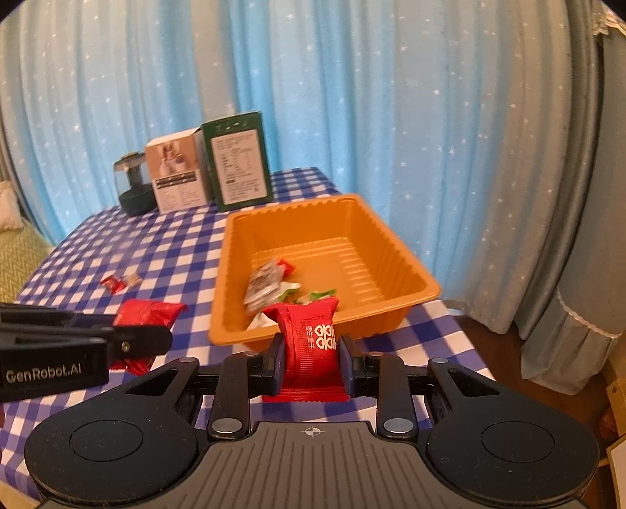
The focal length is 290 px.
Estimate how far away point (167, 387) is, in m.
0.074
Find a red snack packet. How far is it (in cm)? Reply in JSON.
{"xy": [312, 359], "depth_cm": 12.9}
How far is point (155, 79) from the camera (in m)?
0.702
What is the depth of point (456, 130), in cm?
75.7
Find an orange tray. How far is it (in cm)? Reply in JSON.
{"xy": [337, 244], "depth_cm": 45.7}
